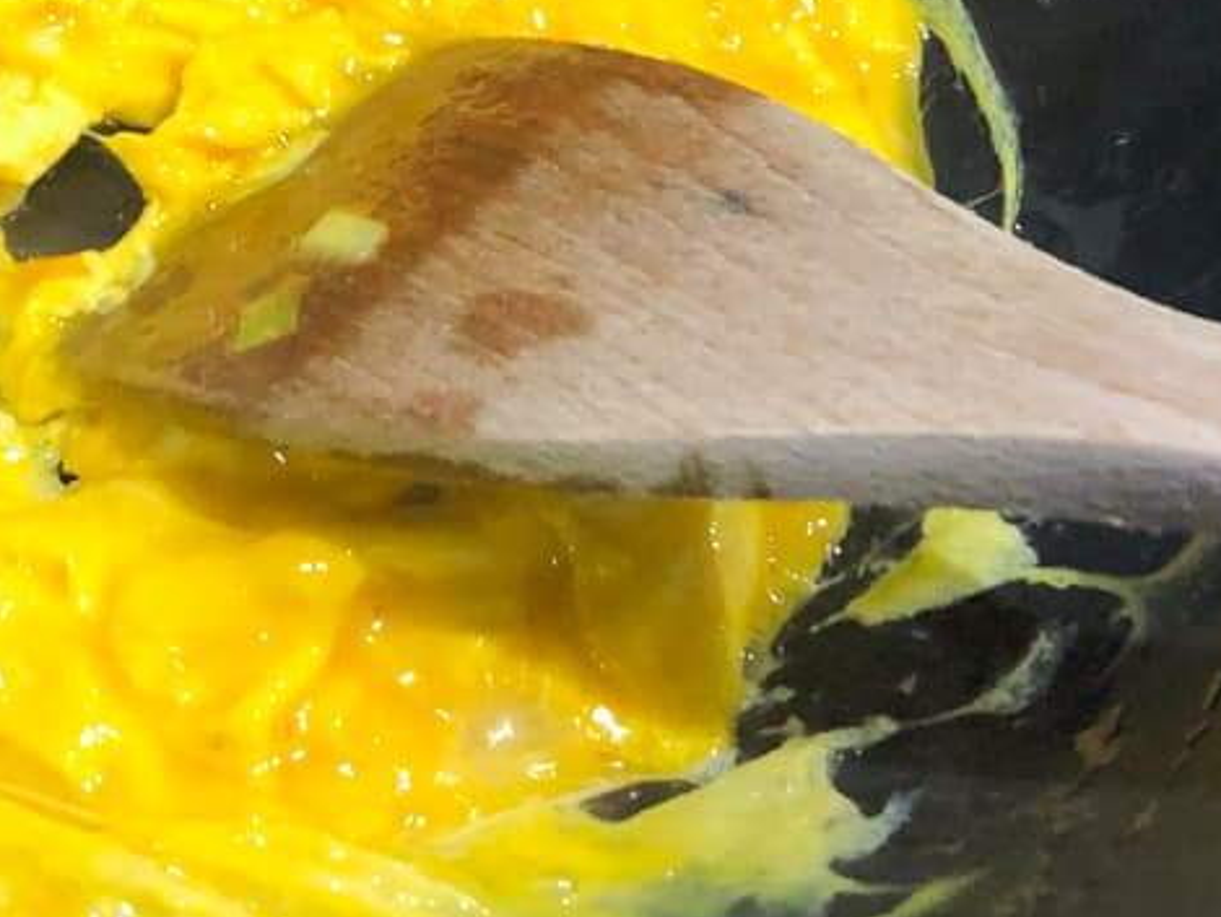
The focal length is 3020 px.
range to the scrambled egg at (x=113, y=572): 29.7 centimeters
distance from camera to the wooden spoon head at (x=500, y=266): 27.9 centimeters
